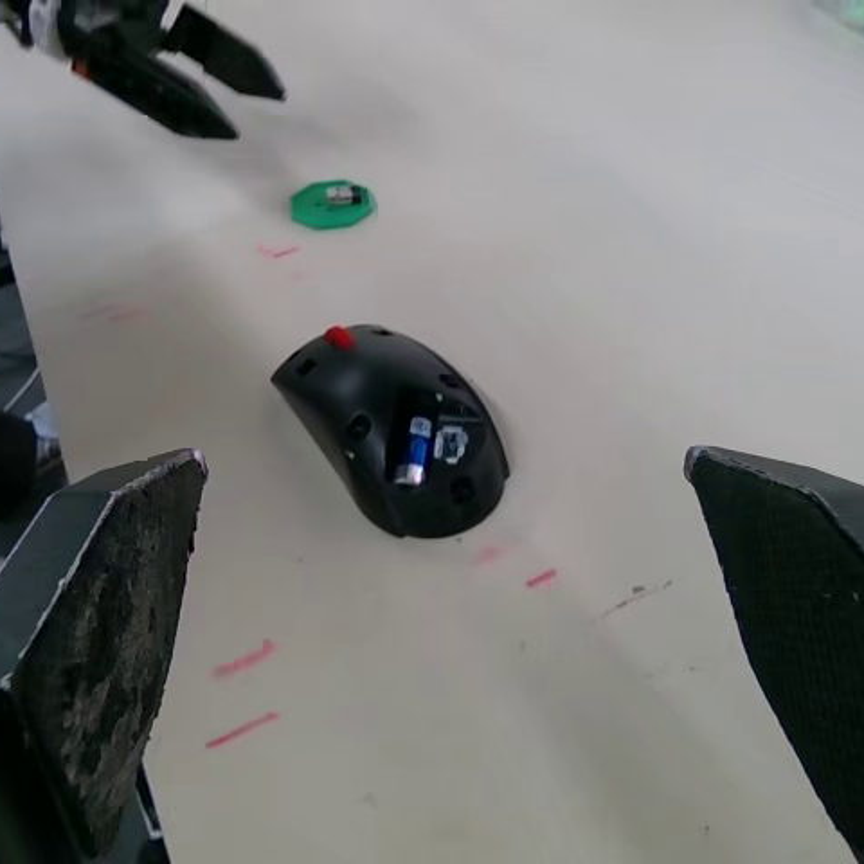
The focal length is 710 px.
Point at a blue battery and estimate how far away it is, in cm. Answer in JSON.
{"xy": [411, 468], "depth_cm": 24.1}
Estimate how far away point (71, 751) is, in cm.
6.2
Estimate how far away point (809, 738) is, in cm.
7.5
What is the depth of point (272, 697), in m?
0.21
